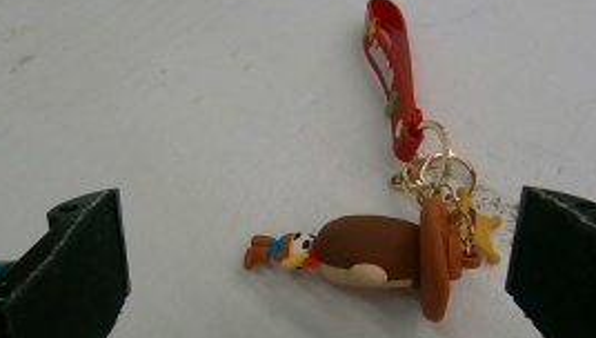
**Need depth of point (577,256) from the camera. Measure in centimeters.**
8.5 centimeters.

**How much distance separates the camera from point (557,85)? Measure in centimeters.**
Depth: 23.6 centimeters.

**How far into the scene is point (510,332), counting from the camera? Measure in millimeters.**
157 millimeters from the camera.

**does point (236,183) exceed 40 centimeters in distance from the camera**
Nope

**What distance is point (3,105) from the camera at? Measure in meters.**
Its depth is about 0.238 meters.

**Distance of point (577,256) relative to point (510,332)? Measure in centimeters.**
About 8.4 centimeters apart.

